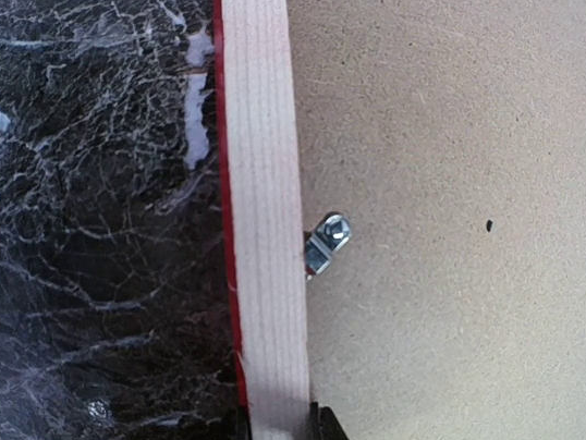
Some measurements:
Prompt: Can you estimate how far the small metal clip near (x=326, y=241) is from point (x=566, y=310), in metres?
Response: 0.119 metres

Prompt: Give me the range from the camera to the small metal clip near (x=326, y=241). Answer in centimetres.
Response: 9.3 centimetres

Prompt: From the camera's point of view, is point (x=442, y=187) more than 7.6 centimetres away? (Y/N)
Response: Y

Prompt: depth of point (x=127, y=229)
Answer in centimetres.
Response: 9.0 centimetres

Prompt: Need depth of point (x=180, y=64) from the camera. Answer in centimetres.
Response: 9.1 centimetres

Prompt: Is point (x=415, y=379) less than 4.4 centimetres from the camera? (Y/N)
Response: N

